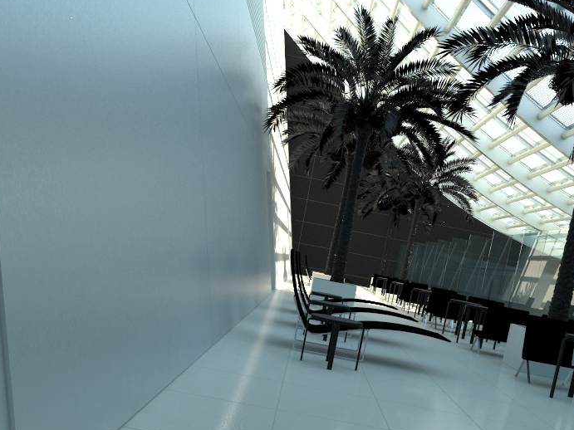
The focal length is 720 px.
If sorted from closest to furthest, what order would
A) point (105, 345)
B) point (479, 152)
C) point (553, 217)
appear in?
point (105, 345), point (479, 152), point (553, 217)

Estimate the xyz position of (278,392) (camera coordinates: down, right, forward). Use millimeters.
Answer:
(1396, -71, 5622)

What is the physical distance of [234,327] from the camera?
9.55 meters

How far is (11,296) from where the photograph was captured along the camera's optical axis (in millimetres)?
2604

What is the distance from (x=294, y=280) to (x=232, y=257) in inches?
54.6

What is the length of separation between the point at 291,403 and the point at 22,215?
302 cm

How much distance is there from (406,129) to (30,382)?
51.0ft

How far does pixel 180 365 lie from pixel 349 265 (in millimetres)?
36015

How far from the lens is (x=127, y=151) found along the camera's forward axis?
14.7 feet

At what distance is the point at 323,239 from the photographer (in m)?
41.5

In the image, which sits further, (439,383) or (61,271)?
(439,383)

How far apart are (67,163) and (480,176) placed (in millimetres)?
31695

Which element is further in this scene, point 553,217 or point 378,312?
point 553,217

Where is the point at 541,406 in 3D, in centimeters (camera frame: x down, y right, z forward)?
(200, 269, 735)

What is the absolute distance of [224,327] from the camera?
861 centimetres

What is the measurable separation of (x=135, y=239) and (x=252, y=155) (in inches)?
390

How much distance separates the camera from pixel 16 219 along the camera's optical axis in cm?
272

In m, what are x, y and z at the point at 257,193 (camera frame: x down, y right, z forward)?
(-0.43, -0.60, 15.45)

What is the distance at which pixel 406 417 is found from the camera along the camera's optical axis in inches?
217

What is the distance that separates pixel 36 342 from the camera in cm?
279

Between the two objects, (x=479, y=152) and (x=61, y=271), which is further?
(x=479, y=152)

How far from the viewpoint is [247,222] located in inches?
491

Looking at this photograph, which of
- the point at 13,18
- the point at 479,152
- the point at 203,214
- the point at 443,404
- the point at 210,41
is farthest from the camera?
the point at 479,152
